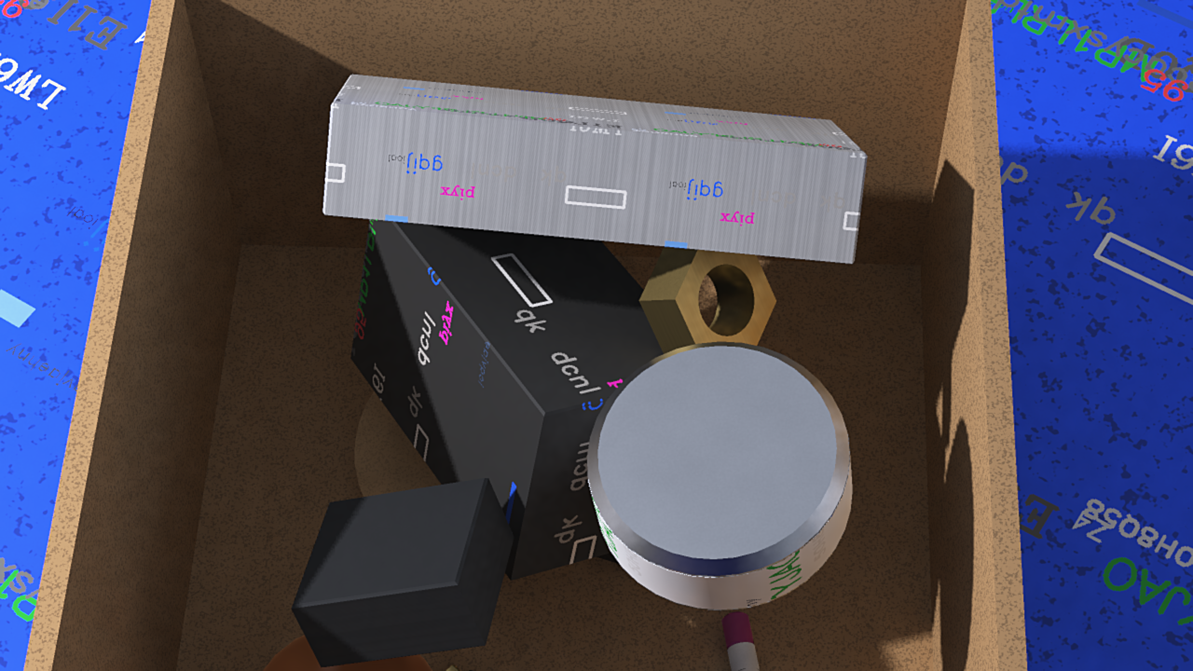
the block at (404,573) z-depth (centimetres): 79.3
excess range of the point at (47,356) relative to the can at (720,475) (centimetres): 21.5
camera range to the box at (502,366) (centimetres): 82.0
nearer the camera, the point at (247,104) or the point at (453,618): point at (453,618)
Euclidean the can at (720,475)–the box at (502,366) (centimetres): 9.1
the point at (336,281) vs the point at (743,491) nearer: point at (743,491)
